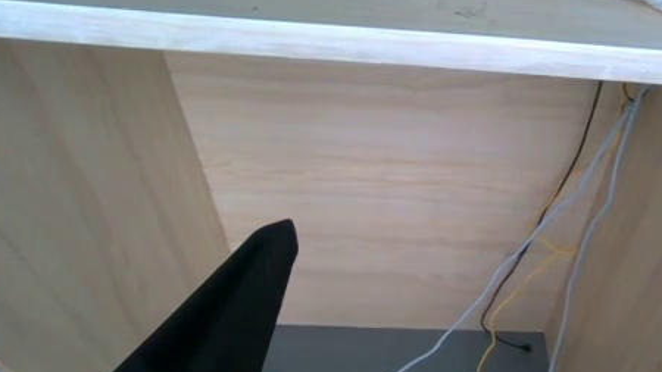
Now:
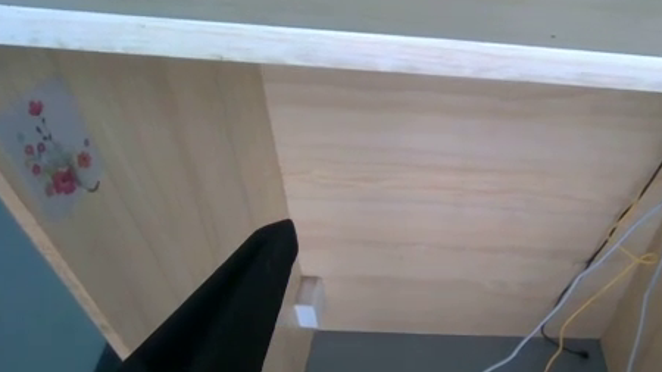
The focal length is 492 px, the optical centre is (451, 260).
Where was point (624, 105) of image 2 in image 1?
[531, 95]
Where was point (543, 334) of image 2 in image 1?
[483, 327]
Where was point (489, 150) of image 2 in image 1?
[403, 141]
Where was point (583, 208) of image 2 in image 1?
[506, 199]
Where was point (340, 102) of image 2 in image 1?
[248, 92]
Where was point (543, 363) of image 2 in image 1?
[479, 356]
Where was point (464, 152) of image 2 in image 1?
[378, 142]
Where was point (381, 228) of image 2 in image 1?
[308, 219]
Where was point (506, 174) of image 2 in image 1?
[424, 164]
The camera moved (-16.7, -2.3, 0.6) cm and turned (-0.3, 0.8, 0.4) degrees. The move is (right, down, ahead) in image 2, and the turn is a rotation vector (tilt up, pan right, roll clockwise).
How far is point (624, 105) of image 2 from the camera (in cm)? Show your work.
In image 1: (531, 95)
Lens distortion: small
Corrected for the turn = (531, 95) rotated by (0.3, -0.8, -0.4) degrees = (523, 92)
Parallax in x = 523 - 624 = -101 px
Pixels from centre = 523 - 451 = 72 px
Depth = (focal length * move right - pixels from centre * move ahead) / parallax = (492 * (-16.7) - 72 * 0.6) / (-101) = (-8216.4 - 43.2) / (-101) = -8259.6 / (-101) = 81.8 cm
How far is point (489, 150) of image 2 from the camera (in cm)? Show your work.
In image 1: (403, 141)
Lens distortion: small
Corrected for the turn = (403, 141) rotated by (0.3, -0.8, -0.4) degrees = (395, 138)
Parallax in x = 395 - 489 = -94 px
Pixels from centre = 395 - 451 = -56 px
Depth = (focal length * move right - pixels from centre * move ahead) / parallax = (492 * (-16.7) - (-56) * 0.6) / (-94) = (-8216.4 - (-33.6)) / (-94) = -8182.8 / (-94) = 87.1 cm
